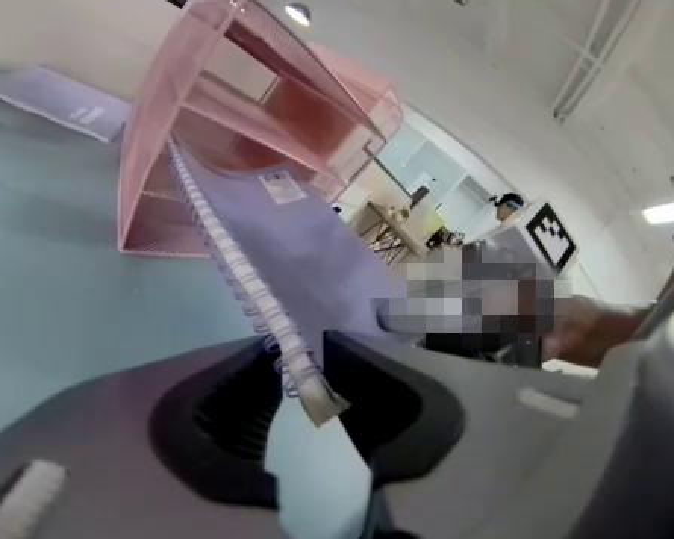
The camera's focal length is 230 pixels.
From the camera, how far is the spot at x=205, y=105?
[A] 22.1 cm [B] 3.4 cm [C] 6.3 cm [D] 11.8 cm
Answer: D
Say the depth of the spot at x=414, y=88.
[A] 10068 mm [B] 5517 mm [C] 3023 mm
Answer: C
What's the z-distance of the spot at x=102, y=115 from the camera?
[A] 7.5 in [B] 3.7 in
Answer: A
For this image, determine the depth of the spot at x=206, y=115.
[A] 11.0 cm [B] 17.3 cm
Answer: A
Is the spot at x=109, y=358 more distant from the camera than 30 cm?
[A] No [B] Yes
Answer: A
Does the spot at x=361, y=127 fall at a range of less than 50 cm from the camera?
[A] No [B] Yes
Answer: B
